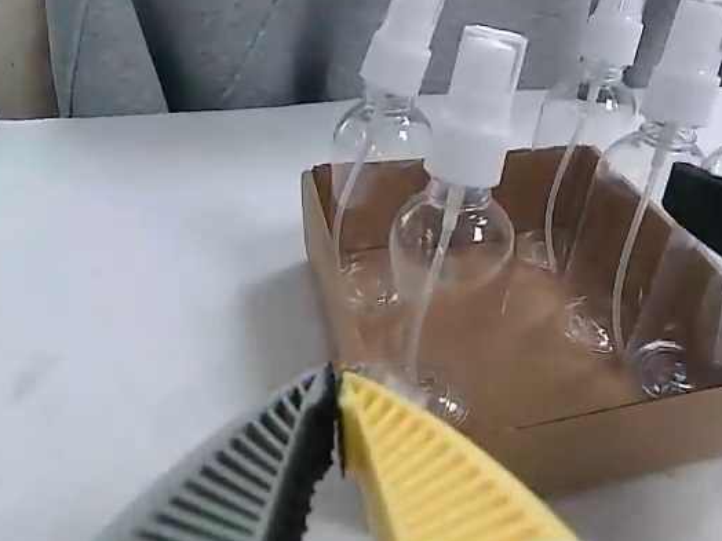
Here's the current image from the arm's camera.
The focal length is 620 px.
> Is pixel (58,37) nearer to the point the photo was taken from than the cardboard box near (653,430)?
No
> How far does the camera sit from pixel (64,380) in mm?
328
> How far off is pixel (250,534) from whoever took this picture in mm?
85
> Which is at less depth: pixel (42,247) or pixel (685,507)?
pixel (685,507)
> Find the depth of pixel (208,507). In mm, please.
90
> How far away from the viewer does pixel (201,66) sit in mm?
557
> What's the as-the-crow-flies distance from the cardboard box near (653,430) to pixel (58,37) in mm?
515
